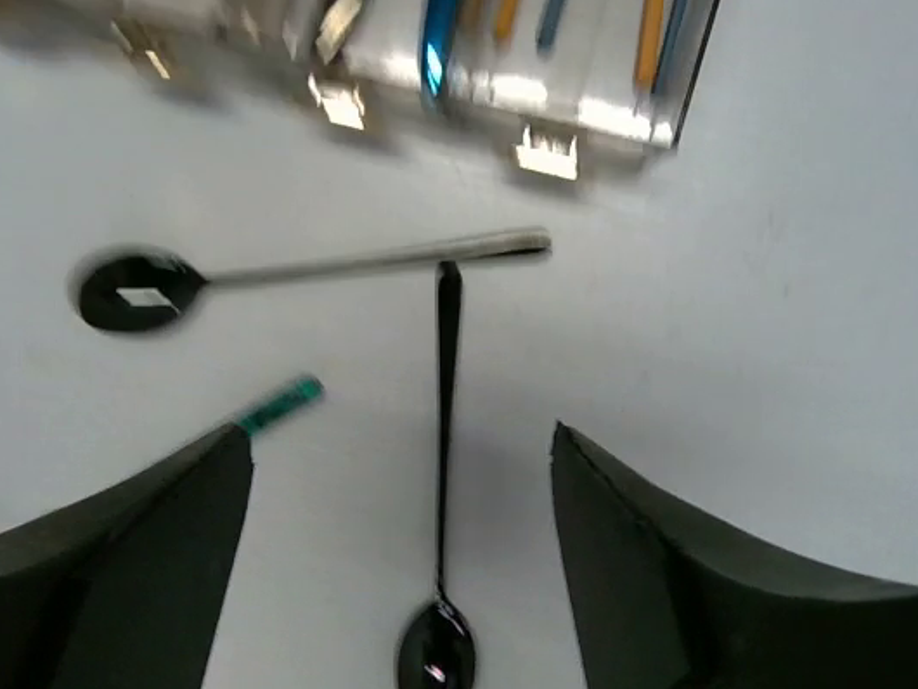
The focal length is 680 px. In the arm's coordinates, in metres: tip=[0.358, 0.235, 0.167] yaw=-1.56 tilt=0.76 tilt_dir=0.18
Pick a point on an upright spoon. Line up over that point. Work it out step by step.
Upright spoon: at (442, 461)
Where the gripper would land: (470, 355)
Error right in the image ≈ -0.012 m
Error up in the image ≈ -0.049 m
Image right, in the arm's axes = (cos(yaw), sin(yaw)) = (cos(-1.56), sin(-1.56)) = (0.011, -1.000)
Image up, in the arm's axes = (-sin(yaw), cos(yaw)) = (1.000, 0.011)
Move = error right × image right + error up × image up = -0.012 × (0.011, -1.000) + (-0.049) × (1.000, 0.011) = (-0.049, 0.011) m
Goal = tip + move = (0.358, 0.235) + (-0.049, 0.011) = (0.309, 0.246) m
Distance to move = √((-0.049)² + 0.011²) = 0.050 m
Lined up before the move (within 0.02 m)? 0.050 ≥ 0.02, so no
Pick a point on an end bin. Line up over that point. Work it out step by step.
End bin: at (601, 113)
Where the gripper would land: (470, 355)
Error right in the image ≈ 0.052 m
Error up in the image ≈ 0.099 m
Image right, in the arm's axes = (cos(yaw), sin(yaw)) = (cos(-1.56), sin(-1.56)) = (0.011, -1.000)
Image up, in the arm's axes = (-sin(yaw), cos(yaw)) = (1.000, 0.011)
Move = error right × image right + error up × image up = 0.052 × (0.011, -1.000) + 0.099 × (1.000, 0.011) = (0.100, -0.051) m
Goal = tip + move = (0.358, 0.235) + (0.100, -0.051) = (0.458, 0.184) m
Distance to move = √(0.100² + (-0.051)²) = 0.112 m
Lined up before the move (within 0.02 m)? 0.112 ≥ 0.02, so no
